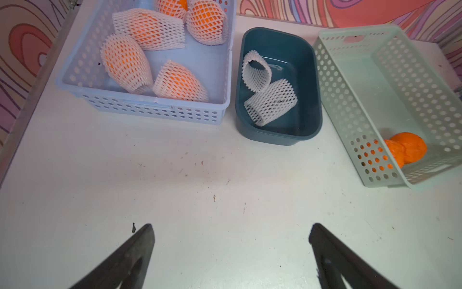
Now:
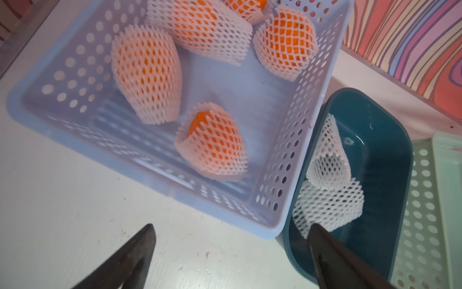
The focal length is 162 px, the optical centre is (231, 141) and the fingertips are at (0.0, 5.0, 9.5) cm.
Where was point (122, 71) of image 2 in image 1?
[110, 61]
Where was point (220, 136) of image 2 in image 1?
[176, 72]
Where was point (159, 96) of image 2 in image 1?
[136, 68]
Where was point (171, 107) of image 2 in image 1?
[146, 75]
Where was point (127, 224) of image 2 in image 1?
[141, 159]
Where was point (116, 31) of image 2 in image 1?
[100, 45]
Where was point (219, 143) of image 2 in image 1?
[177, 75]
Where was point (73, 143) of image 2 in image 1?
[95, 92]
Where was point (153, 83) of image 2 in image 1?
[130, 61]
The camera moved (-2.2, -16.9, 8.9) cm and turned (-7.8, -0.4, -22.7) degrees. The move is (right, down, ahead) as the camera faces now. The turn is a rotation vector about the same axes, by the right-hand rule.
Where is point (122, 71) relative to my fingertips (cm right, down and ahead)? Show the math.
Match in image 1: (110, 61)
Lens distortion: small
With the camera's turn undone = (110, 61) rotated by (7.8, 0.4, 22.7) degrees = (148, -14)
Shift in y = -14 - 71 = -85 px
Pixels from centre = -14 - 141 = -155 px
Depth = (focal length * move down - pixels from centre * move ahead) / shift = (162 * (-16.9) - (-155) * 8.9) / (-85) = (-2737.8 - (-1379.5)) / (-85) = -1358.3 / (-85) = 16.0 cm
Right of the camera: about -10.9 cm
Down from the camera: about -6.6 cm
Offset = (right, down, depth) - fingertips = (-10.9, -6.6, 16.0) - (0.0, 5.0, 9.5) = (-10.9, -11.6, 6.5) cm
Between the fingers? no
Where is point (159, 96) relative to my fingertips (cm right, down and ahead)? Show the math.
Match in image 1: (136, 68)
Lens distortion: small
With the camera's turn undone = (136, 68) rotated by (7.8, 0.4, 22.7) degrees = (172, 6)
Shift in y = 6 - 96 = -90 px
Pixels from centre = 6 - 141 = -135 px
Depth = (focal length * move down - pixels from centre * move ahead) / shift = (162 * (-16.9) - (-135) * 8.9) / (-90) = (-2737.8 - (-1201.5)) / (-90) = -1536.3 / (-90) = 17.1 cm
Right of the camera: about -7.6 cm
Down from the camera: about -4.5 cm
Offset = (right, down, depth) - fingertips = (-7.6, -4.5, 17.1) - (0.0, 5.0, 9.5) = (-7.6, -9.5, 7.6) cm
Between the fingers? no
